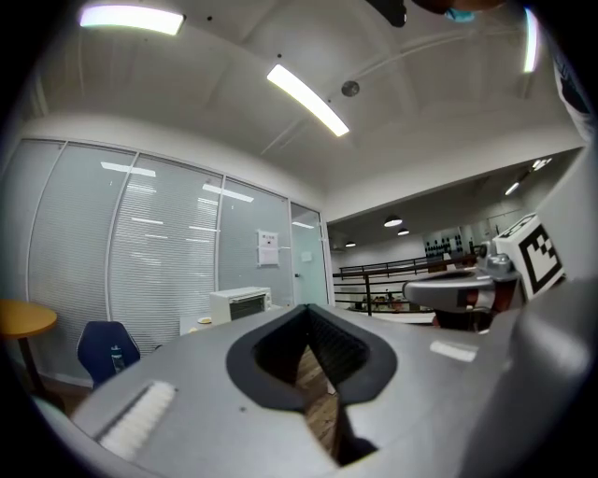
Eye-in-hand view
depth from camera for pixel x=253, y=121
(Unit: m) Format: JSON
Answer: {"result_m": 1.86}
Given pixel x=206, y=237 and pixel x=399, y=194, return the one farther from the camera. Format: JSON
Answer: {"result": "pixel x=399, y=194"}
Pixel x=182, y=224 vs pixel x=313, y=279, which is nearer the lens? Format: JSON
Answer: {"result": "pixel x=182, y=224"}
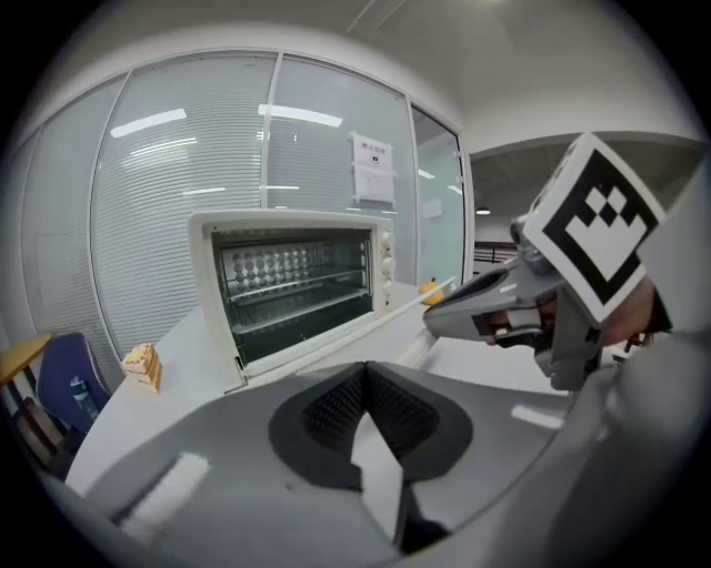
depth from camera for pixel x=308, y=264
(Unit: m) Format: JSON
Answer: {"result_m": 0.53}
Given pixel x=469, y=196 and pixel x=400, y=143, return the one farther from the camera. Format: JSON
Answer: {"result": "pixel x=469, y=196"}
Pixel x=414, y=321 vs pixel x=462, y=189, which is nearer the lens? Format: JSON
Answer: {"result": "pixel x=414, y=321"}
